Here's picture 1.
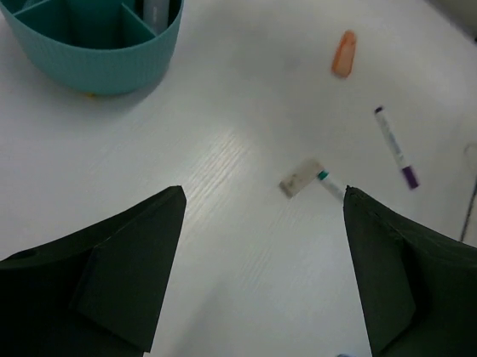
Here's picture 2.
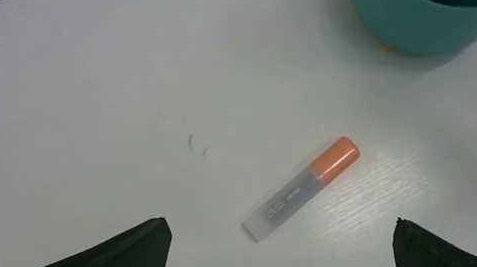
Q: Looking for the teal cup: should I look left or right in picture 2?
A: right
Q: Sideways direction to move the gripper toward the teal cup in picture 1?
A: left
